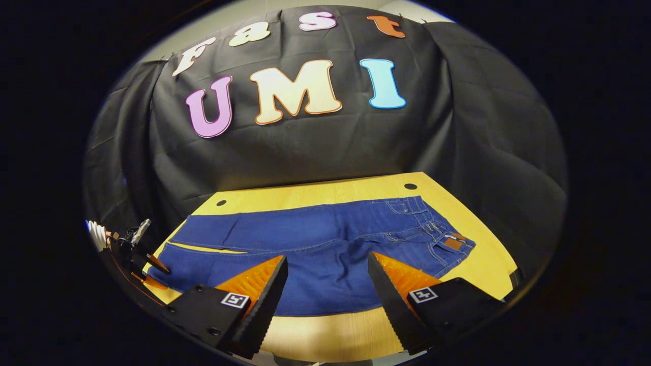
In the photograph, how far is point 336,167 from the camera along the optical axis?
2.055ft

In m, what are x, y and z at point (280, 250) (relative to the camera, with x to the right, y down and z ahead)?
(-0.108, 0.172, 0.353)

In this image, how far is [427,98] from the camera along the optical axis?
19.22 inches

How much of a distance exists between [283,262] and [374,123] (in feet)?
1.90

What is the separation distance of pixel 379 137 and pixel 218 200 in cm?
74.9

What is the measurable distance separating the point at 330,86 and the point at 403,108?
29.3 centimetres

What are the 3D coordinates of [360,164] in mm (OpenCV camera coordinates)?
(135, -100, 622)

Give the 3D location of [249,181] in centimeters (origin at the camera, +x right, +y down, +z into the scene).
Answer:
(-32.8, -2.6, 64.9)

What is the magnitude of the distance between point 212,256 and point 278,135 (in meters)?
0.51

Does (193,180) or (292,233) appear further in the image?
(193,180)

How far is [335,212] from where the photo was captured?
468 millimetres

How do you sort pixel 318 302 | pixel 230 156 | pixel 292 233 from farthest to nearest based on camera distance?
1. pixel 230 156
2. pixel 292 233
3. pixel 318 302

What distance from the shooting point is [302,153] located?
1.957ft

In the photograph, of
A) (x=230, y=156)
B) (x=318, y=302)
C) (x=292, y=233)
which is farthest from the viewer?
(x=230, y=156)

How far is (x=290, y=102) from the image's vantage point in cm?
49.5

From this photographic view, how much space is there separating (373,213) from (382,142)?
0.33 m

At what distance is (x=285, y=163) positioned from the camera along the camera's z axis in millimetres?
614

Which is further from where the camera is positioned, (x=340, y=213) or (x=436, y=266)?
(x=340, y=213)

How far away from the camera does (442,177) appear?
658mm

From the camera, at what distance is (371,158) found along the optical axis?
612 millimetres

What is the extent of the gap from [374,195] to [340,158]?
207 mm

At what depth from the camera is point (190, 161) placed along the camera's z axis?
1.870 ft

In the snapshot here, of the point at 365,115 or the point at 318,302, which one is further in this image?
the point at 365,115
